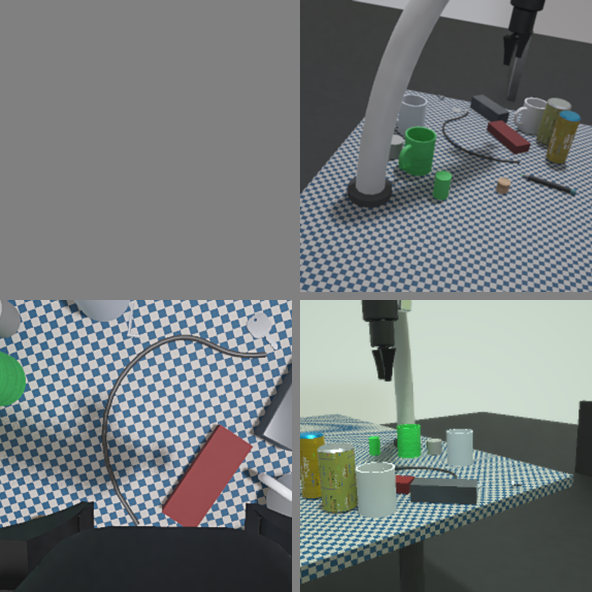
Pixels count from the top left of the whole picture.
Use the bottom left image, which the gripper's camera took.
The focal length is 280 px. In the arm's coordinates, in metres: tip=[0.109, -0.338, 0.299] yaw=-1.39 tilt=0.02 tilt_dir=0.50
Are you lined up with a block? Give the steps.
Block: at (206, 478)
Going straight down, the gripper lands at: (170, 458)
Offset right in the image ~ 0.046 m
Offset up in the image ~ -0.022 m
Image right, in the arm's axes = (cos(yaw), sin(yaw)) = (cos(-1.39), sin(-1.39)) = (0.180, -0.984)
Image up, in the arm's axes = (-sin(yaw), cos(yaw)) = (0.984, 0.180)
Move = offset right * image right + offset up * image up = 0.046 * (0.180, -0.984) + (-0.022) * (0.984, 0.180) = (-0.013, -0.049) m
Target = tip + move = (0.109, -0.338) + (-0.013, -0.049) = (0.096, -0.387) m
Distance to move = sqrt((-0.013)**2 + (-0.049)**2) = 0.051 m
Lined up (within 0.02 m)? 0.051 >= 0.02, so no
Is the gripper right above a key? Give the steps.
Key: at (261, 328)
Going straight down, the gripper lands at: (170, 458)
Offset right in the image ~ 0.114 m
Offset up in the image ~ 0.166 m
Image right, in the arm's axes = (cos(yaw), sin(yaw)) = (cos(-1.39), sin(-1.39)) = (0.180, -0.984)
Image up, in the arm's axes = (-sin(yaw), cos(yaw)) = (0.984, 0.180)
Move = offset right * image right + offset up * image up = 0.114 * (0.180, -0.984) + 0.166 * (0.984, 0.180) = (0.184, -0.082) m
Target = tip + move = (0.109, -0.338) + (0.184, -0.082) = (0.293, -0.420) m
Distance to move = sqrt(0.184**2 + (-0.082)**2) = 0.201 m
Lined up (within 0.02 m)? 0.201 >= 0.02, so no
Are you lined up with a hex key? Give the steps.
Hex key: at (130, 323)
Going straight down, the gripper lands at: (170, 458)
Offset right in the image ~ -0.052 m
Offset up in the image ~ 0.173 m
Image right, in the arm's axes = (cos(yaw), sin(yaw)) = (cos(-1.39), sin(-1.39)) = (0.180, -0.984)
Image up, in the arm's axes = (-sin(yaw), cos(yaw)) = (0.984, 0.180)
Move = offset right * image right + offset up * image up = -0.052 * (0.180, -0.984) + 0.173 * (0.984, 0.180) = (0.161, 0.082) m
Target = tip + move = (0.109, -0.338) + (0.161, 0.082) = (0.270, -0.256) m
Distance to move = sqrt(0.161**2 + 0.082**2) = 0.181 m
Lined up (within 0.02 m)? 0.181 >= 0.02, so no
